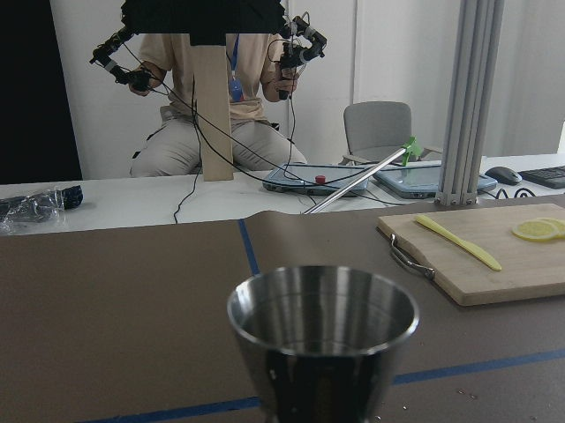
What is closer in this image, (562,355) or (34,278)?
(562,355)

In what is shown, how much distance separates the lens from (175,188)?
3.993 feet

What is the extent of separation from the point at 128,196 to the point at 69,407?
2.886 feet

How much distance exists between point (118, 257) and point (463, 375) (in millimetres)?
445

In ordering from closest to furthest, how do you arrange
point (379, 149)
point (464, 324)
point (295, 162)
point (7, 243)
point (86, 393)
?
point (86, 393), point (464, 324), point (7, 243), point (295, 162), point (379, 149)

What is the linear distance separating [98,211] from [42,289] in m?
0.584

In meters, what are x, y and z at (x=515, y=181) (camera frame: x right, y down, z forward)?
(0.697, -0.096, 1.231)

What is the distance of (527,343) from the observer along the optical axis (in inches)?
15.51

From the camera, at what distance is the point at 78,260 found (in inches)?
22.02

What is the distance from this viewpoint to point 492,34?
0.646 metres

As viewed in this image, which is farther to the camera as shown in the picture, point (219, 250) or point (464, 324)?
point (219, 250)

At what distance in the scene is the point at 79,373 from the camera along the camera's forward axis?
0.359 m

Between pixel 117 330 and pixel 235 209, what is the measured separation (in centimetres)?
64.4

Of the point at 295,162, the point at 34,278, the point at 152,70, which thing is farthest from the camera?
the point at 152,70

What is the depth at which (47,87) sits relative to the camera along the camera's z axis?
2.141 metres

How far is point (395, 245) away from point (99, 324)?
1.295 ft

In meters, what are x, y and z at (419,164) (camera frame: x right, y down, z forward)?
(0.456, -0.165, 1.368)

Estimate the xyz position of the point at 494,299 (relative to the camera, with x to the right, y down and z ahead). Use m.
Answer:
(0.234, 0.095, 0.454)

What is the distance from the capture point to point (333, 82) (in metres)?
2.597

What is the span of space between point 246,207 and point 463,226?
57.2 cm

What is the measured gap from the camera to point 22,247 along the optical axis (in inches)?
23.59

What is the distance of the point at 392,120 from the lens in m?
2.313

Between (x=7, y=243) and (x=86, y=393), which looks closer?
(x=86, y=393)
